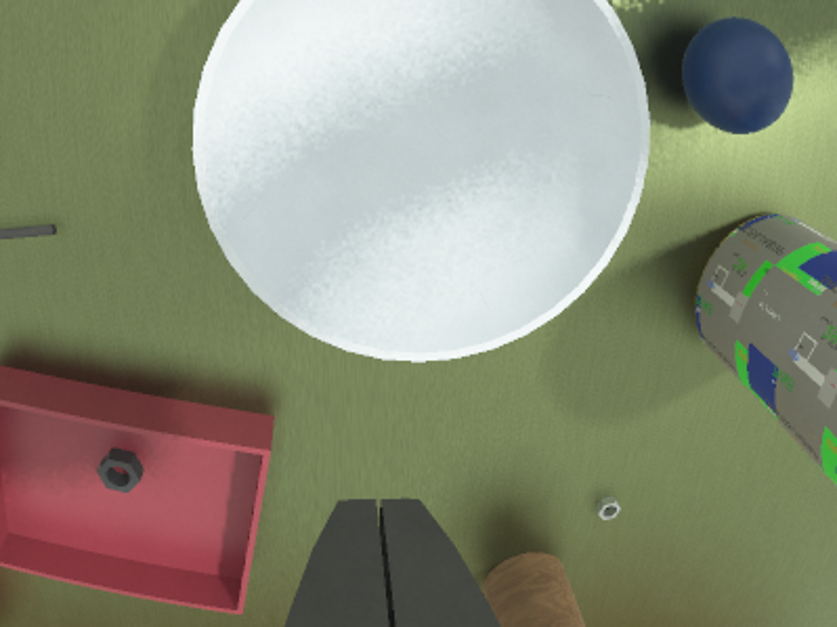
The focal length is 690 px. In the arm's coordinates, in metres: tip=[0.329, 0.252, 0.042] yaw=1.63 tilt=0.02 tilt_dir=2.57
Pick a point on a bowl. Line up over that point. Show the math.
Bowl: pixel (420, 135)
Going straight down, the gripper lands at: (360, 352)
Offset right in the picture ≈ 0.022 m
Offset up in the picture ≈ 0.060 m
Picture right, in the arm's axes = (cos(yaw), sin(yaw)) = (cos(1.63), sin(1.63)) = (-0.059, 0.998)
Picture up, in the arm's axes = (-sin(yaw), cos(yaw)) = (-0.998, -0.059)
Move = offset right × picture right + offset up × picture up = 0.022 × (-0.059, 0.998) + 0.060 × (-0.998, -0.059) = (-0.061, 0.018) m
Goal = tip + move = (0.329, 0.252) + (-0.061, 0.018) = (0.268, 0.270) m
Length of the move = √((-0.061)² + 0.018²) = 0.064 m
Lined up already (within 0.02 m)? 0.064 ≥ 0.02, so no
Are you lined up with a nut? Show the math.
Nut: pixel (122, 462)
Going straight down, the gripper lands at: (360, 352)
Offset right in the picture ≈ -0.092 m
Offset up in the picture ≈ -0.066 m
Picture right, in the arm's axes = (cos(yaw), sin(yaw)) = (cos(1.63), sin(1.63)) = (-0.059, 0.998)
Picture up, in the arm's axes = (-sin(yaw), cos(yaw)) = (-0.998, -0.059)
Move = offset right × picture right + offset up × picture up = -0.092 × (-0.059, 0.998) + (-0.066) × (-0.998, -0.059) = (0.071, -0.088) m
Goal = tip + move = (0.329, 0.252) + (0.071, -0.088) = (0.400, 0.164) m
Length of the move = √(0.071² + (-0.088)²) = 0.113 m
Lined up (within 0.02 m)? 0.113 ≥ 0.02, so no
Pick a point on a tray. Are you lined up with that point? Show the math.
Tray: pixel (105, 527)
Going straight down, the gripper lands at: (360, 352)
Offset right in the picture ≈ -0.111 m
Offset up in the picture ≈ -0.111 m
Picture right, in the arm's axes = (cos(yaw), sin(yaw)) = (cos(1.63), sin(1.63)) = (-0.059, 0.998)
Picture up, in the arm's axes = (-sin(yaw), cos(yaw)) = (-0.998, -0.059)
Move = offset right × picture right + offset up × picture up = -0.111 × (-0.059, 0.998) + (-0.111) × (-0.998, -0.059) = (0.117, -0.104) m
Goal = tip + move = (0.329, 0.252) + (0.117, -0.104) = (0.446, 0.148) m
Length of the move = √(0.117² + (-0.104)²) = 0.157 m
Lined up (within 0.02 m)? 0.157 ≥ 0.02, so no
